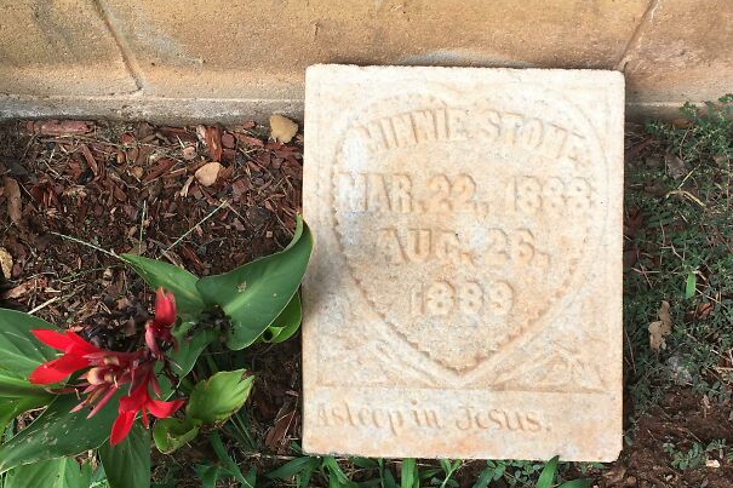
**Question:** What's the distance to the red flower seen at (114,369) from the camera position, in cm?
**Answer:** 62.8 cm

**Question:** how far away is the weathered marble headstone seen at (463,262) from the camera in this shot
Use cm.
**Answer:** 85.5 cm

**Question:** How far from the camera would you say the spot at (588,288) is, in cm?
**Answer:** 85.5 cm

**Question:** Depth of the spot at (435,104) from the viewer, in cm?
**Answer:** 85.6 cm

**Question:** How much is the distance from the weathered marble headstone seen at (463,262) to the red flower seen at (114,369), in cm?
**Answer:** 33.5 cm

**Question:** What's the depth to the spot at (542,148), in cm?
**Answer:** 85.8 cm

